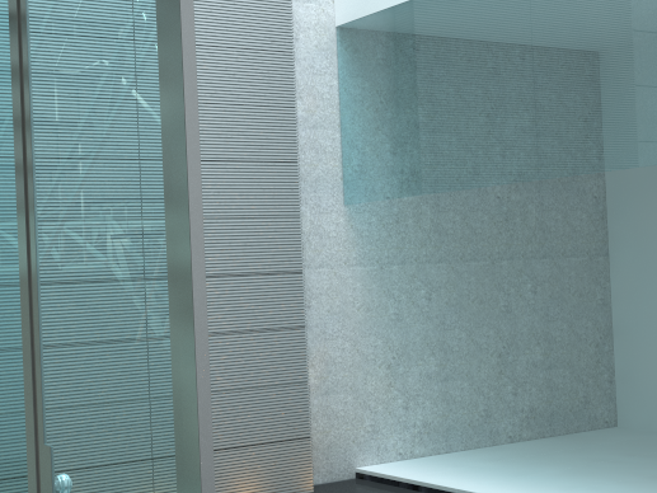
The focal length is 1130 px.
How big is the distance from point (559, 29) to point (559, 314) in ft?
9.44

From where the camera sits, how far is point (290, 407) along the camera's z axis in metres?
6.26

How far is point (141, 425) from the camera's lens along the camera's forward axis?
216 centimetres

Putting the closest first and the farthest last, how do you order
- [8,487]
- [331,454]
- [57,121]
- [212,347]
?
[57,121], [8,487], [212,347], [331,454]

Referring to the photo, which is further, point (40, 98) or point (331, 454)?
point (331, 454)

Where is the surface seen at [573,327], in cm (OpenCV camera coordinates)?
(168, 55, 787)

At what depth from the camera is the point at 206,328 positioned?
197 centimetres

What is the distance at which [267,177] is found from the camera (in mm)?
6241

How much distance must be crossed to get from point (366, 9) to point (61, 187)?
4360mm

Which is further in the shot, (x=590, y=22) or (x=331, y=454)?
(x=331, y=454)

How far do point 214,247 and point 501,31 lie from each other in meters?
1.85

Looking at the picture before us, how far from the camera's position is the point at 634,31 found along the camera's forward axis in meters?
5.03

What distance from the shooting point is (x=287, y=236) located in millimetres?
6305

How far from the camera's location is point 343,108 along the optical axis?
266 inches

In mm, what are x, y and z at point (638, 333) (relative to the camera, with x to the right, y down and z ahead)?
(2122, 599, 7918)

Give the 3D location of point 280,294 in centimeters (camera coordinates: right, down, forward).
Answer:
(-27, 27, 627)

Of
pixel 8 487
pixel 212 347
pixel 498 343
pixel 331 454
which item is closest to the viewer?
pixel 8 487

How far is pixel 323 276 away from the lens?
6670 mm

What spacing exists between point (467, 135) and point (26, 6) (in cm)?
360

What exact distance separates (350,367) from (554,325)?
1.74 metres

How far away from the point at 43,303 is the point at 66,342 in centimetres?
16

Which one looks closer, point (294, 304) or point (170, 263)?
point (170, 263)

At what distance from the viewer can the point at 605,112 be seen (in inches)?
204
